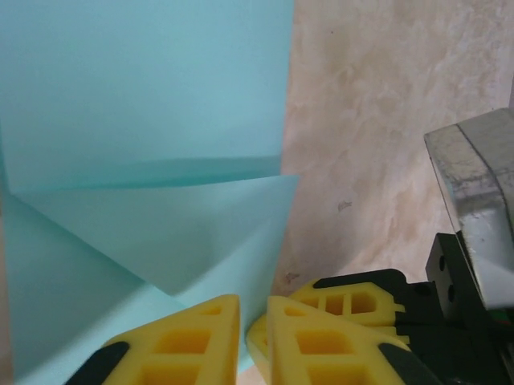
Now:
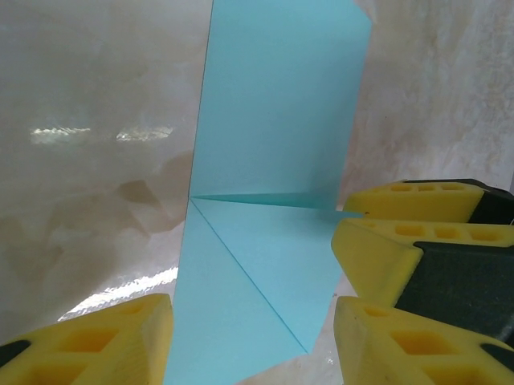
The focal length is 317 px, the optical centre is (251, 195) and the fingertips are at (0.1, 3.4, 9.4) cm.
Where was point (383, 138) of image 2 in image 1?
[333, 62]
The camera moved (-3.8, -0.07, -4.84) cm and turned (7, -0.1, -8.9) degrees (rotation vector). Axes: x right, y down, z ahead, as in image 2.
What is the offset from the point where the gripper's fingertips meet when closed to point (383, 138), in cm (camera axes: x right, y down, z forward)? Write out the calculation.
Match in image 1: (333, 62)
Lens distortion: small
Without the rotation = (333, 62) rotated by (-7, 0.1, 8.9) degrees = (346, 119)
Parallax in x = 346 - 383 = -37 px
Pixels from centre = 346 - 251 = 95 px
Depth = (focal length × move right - pixels from centre × move ahead) / parallax = (317 × (-3.8) - 95 × (-4.84)) / (-37) = (-1204.6 - (-459.8)) / (-37) = -744.8 / (-37) = 20.1 cm
Right of the camera = (x - centre x) × depth / focal length = (383 - 251) × 20.1 / 317 = 8.4 cm
Down from the camera = (y - centre y) × depth / focal length = (138 - 195) × 20.1 / 317 = -3.6 cm
From the fingertips = (right, down, depth) - fingertips = (8.4, -3.6, 20.1) - (0.1, 3.4, 9.4) = (8.3, -7.0, 10.7) cm
Between the fingers? no
